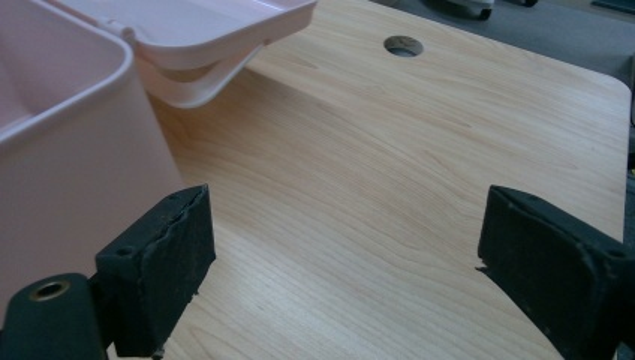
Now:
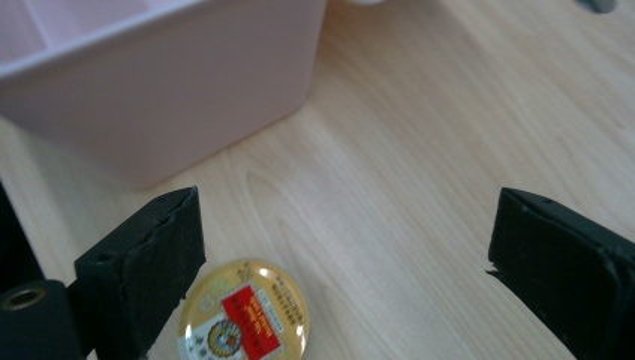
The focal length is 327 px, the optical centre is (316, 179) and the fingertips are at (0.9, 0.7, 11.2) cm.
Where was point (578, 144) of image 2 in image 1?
[442, 150]
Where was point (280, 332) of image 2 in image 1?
out of view
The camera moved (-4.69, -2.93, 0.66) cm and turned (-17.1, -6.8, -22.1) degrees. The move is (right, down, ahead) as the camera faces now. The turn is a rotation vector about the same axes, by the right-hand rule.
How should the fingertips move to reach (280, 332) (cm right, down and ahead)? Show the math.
In image 1: out of view, so can't triangulate
Depth: about 17.4 cm
Right of the camera = (x - centre x) * depth / focal length = (280 - 316) * 17.4 / 327 = -1.9 cm
Down from the camera = (y - centre y) * depth / focal length = (332 - 179) * 17.4 / 327 = 8.1 cm
From the fingertips = (right, down, depth) - fingertips = (-1.9, 8.1, 17.4) - (0.9, 0.7, 11.2) = (-2.8, 7.4, 6.2) cm
Between the fingers? no
